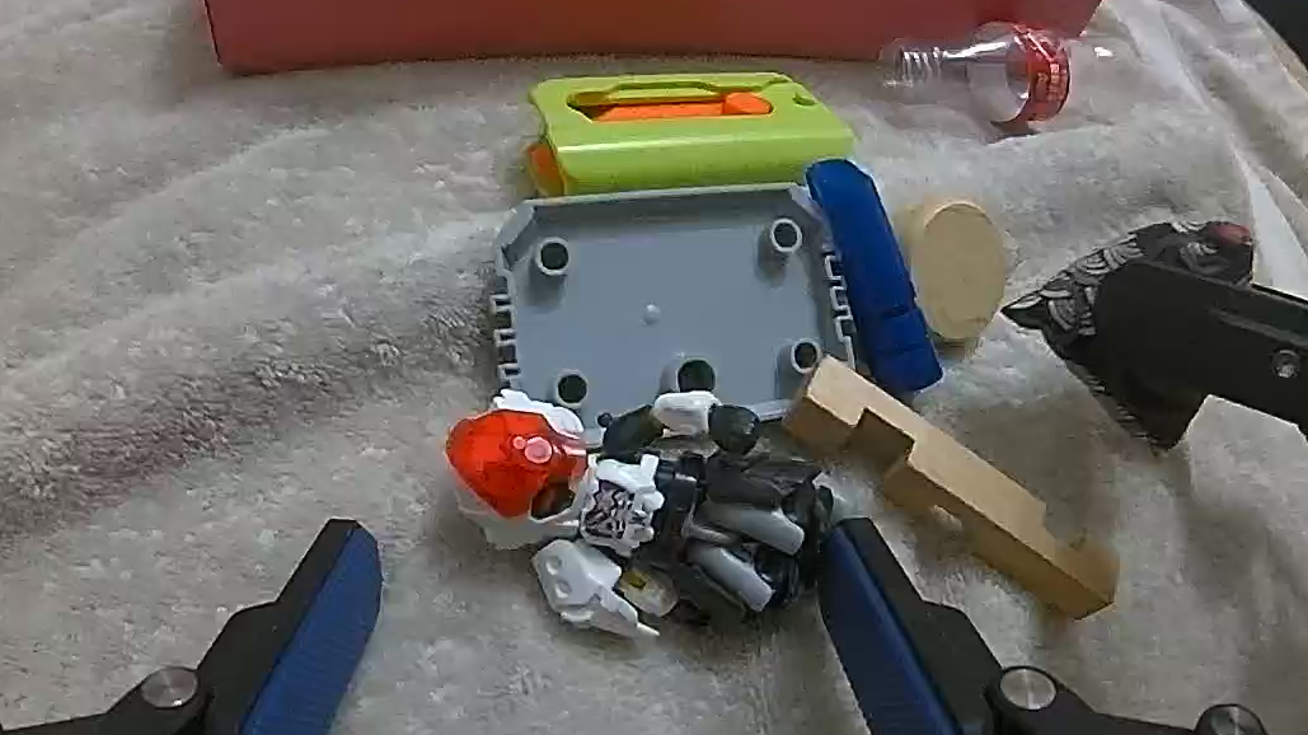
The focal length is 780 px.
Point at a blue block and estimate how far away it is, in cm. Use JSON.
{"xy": [872, 275], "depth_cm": 14.6}
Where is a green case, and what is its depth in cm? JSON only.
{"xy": [688, 129], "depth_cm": 15.8}
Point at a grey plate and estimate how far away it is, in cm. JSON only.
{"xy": [662, 300], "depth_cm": 14.4}
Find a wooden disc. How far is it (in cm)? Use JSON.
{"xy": [961, 268], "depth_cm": 15.2}
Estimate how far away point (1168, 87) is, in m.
0.226
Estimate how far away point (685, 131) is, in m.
0.157
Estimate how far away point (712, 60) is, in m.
0.203
